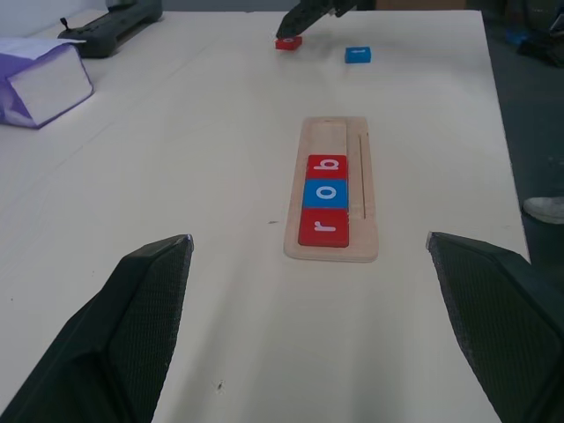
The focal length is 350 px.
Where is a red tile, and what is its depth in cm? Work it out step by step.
Location: (289, 41)
Edge pixels: (275, 43), (301, 43)
Apparent span = 301 - 275 = 26 px
True span ~ 3.7 cm
Depth = focal length * true span / apparent span = 350 * 3.7 / 26 = 49.8 cm
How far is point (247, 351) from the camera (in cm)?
18.6
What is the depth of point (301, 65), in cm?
44.5
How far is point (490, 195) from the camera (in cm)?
25.4
